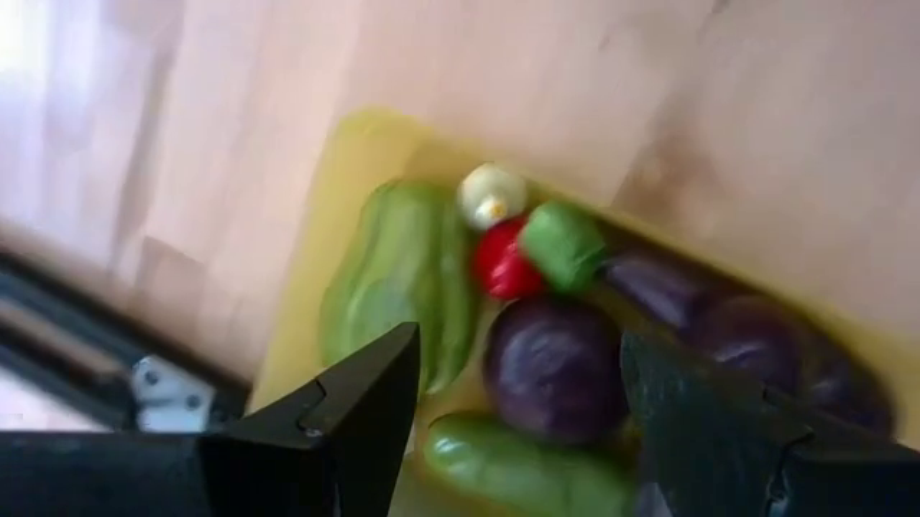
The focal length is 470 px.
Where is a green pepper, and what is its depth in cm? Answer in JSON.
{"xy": [396, 280], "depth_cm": 18.8}
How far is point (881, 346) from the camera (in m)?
0.200
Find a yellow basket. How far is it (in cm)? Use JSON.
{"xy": [324, 216], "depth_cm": 24.6}
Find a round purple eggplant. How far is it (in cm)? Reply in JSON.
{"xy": [554, 365], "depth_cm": 17.8}
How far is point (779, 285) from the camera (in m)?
0.203
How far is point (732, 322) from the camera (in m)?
0.144
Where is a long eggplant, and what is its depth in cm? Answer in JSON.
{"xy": [719, 331], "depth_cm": 14.5}
